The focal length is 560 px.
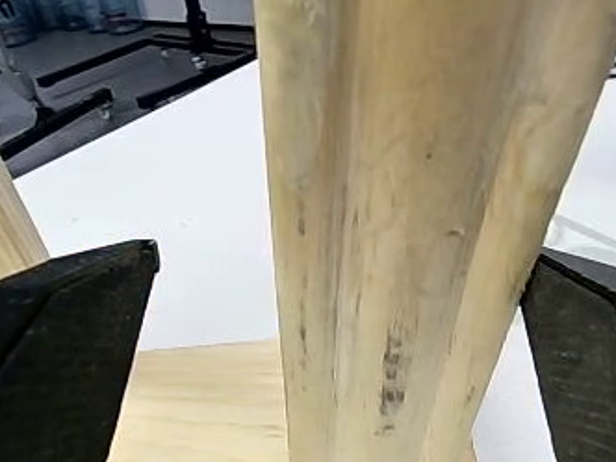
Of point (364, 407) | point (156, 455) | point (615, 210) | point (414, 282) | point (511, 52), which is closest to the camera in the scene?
point (511, 52)

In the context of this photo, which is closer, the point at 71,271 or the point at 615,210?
the point at 71,271

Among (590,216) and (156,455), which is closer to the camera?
(156,455)

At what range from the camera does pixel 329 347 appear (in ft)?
0.352

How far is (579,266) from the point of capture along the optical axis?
82 millimetres

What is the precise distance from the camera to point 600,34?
64 millimetres

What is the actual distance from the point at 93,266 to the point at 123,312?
0.41 inches

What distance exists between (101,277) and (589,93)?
7.1cm

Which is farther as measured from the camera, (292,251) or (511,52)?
(292,251)

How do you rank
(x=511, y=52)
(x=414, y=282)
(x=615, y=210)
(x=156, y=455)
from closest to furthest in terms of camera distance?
1. (x=511, y=52)
2. (x=414, y=282)
3. (x=156, y=455)
4. (x=615, y=210)

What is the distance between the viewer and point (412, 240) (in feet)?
0.276

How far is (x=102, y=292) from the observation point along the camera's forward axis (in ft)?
0.270

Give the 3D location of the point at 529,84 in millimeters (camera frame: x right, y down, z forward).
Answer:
(28, -18, 68)

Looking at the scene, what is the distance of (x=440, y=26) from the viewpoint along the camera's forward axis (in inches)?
2.54

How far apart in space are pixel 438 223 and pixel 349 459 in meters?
0.075

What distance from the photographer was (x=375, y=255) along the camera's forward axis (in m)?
0.087

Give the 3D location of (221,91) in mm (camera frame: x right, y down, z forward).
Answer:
(-105, -171, 695)

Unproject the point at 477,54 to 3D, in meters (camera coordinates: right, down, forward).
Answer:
(0.021, -0.021, 0.066)

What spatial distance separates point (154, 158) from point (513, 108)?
52.3cm

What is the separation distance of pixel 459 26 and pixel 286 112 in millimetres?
25

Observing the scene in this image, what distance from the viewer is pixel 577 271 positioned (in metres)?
0.078

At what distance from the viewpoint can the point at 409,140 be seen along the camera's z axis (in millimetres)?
74
